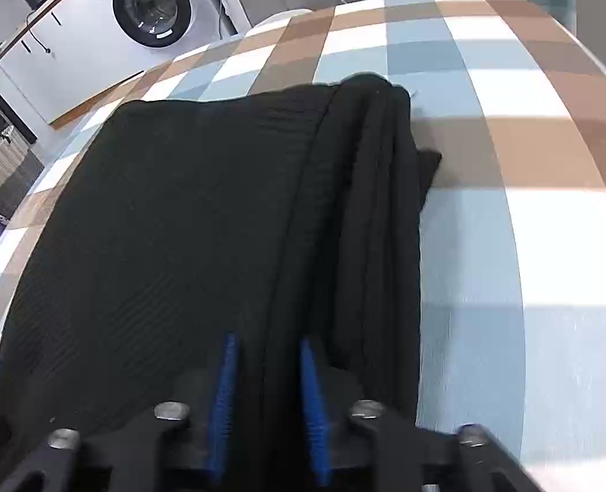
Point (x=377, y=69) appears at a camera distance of 27.1 centimeters.
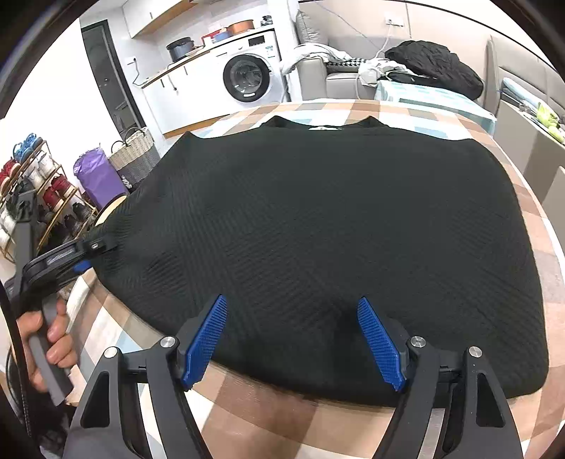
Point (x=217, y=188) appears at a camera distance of 24.5 centimeters.
